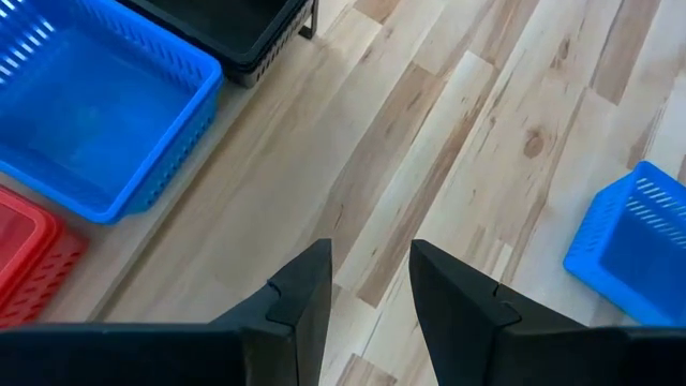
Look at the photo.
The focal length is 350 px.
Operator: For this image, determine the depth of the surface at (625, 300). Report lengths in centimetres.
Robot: Depth: 29.6 centimetres.
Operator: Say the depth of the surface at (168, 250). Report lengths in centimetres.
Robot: About 28.8 centimetres from the camera.
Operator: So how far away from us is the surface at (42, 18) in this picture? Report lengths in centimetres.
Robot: Close to 24.9 centimetres.
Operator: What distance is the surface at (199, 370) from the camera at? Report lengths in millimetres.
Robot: That's 35 millimetres.
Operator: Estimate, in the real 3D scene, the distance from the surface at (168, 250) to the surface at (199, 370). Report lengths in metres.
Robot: Around 0.287 metres.
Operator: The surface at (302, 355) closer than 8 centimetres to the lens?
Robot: Yes.
